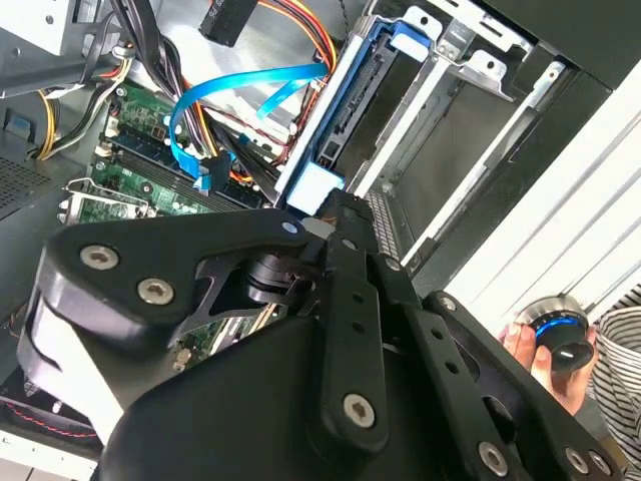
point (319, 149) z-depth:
20.4 centimetres
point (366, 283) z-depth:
9.9 centimetres
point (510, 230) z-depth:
39.3 centimetres
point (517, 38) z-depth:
16.1 centimetres
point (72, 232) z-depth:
7.3 centimetres
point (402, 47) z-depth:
17.0 centimetres
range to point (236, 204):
35.9 centimetres
